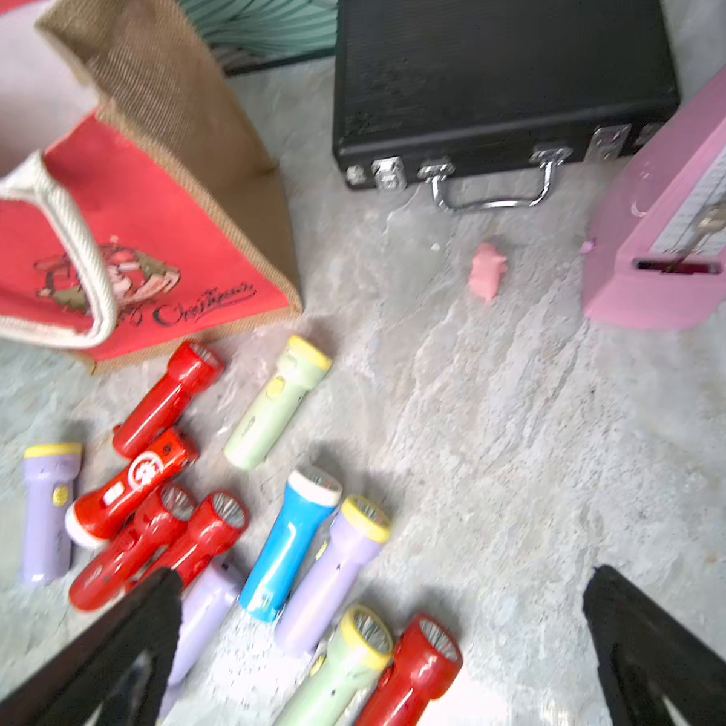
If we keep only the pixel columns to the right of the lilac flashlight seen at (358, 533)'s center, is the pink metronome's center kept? yes
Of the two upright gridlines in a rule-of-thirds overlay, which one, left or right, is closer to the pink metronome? right
